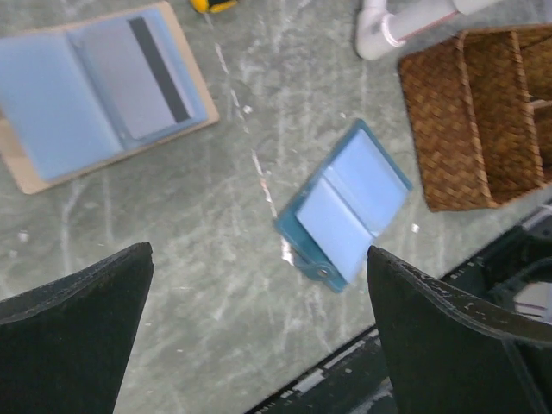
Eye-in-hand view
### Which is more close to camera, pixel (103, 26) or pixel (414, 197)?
Pixel (103, 26).

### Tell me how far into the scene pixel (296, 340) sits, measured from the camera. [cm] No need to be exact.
36cm.

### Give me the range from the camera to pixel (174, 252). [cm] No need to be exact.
31cm.

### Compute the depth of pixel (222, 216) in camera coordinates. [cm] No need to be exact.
33cm.

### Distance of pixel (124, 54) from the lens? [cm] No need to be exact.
28cm.

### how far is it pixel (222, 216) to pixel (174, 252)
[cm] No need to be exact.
5cm.

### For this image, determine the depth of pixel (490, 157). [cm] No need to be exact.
48cm.

